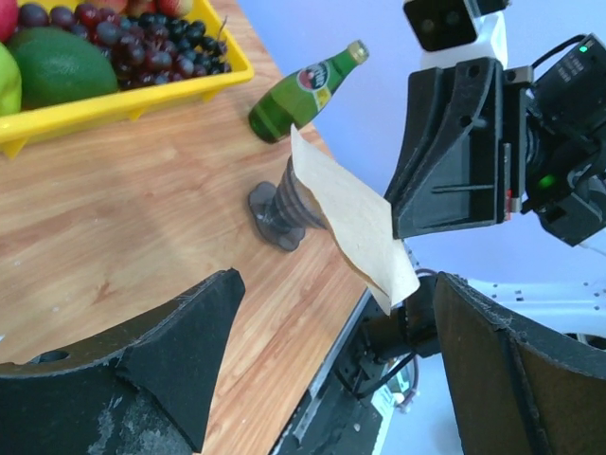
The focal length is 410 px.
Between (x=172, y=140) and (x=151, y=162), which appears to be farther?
(x=172, y=140)

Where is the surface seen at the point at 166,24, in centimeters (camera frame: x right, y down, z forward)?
(-15.7, -23.5, 48.7)

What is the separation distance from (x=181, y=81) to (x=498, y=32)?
1.056 feet

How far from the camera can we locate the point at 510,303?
0.46 metres

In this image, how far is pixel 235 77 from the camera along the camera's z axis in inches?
19.52

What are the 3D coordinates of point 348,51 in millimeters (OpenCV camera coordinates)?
(58, -220, 512)

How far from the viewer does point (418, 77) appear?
26.1 centimetres

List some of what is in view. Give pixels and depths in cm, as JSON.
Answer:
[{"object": "filter", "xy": [354, 213], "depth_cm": 18.6}]

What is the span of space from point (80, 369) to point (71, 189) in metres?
0.33

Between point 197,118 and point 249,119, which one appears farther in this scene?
point 249,119

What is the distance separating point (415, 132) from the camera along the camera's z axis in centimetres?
24.8

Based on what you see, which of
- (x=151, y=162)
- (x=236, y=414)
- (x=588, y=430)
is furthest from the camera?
(x=151, y=162)

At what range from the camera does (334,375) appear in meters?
0.49

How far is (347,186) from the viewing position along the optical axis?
19.1 centimetres

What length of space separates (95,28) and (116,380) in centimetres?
40.0

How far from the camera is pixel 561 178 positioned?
12.14 inches

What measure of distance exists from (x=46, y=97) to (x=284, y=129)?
0.31 metres

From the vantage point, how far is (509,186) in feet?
0.82
